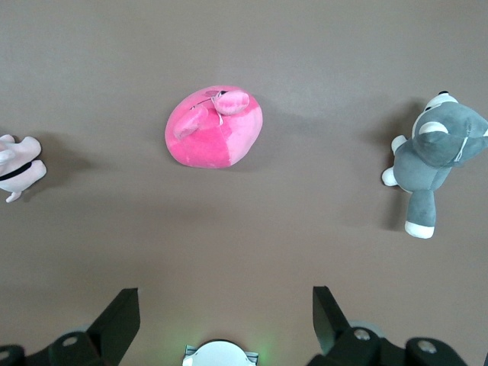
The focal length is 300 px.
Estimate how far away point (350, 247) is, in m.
0.687
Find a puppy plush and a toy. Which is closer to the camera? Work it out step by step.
Puppy plush: at (20, 171), depth ≈ 59.4 cm
Toy: at (214, 126), depth ≈ 47.4 cm
Comparison: 47.4 < 59.4
Answer: toy
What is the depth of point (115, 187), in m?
0.655
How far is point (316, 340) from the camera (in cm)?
73.4
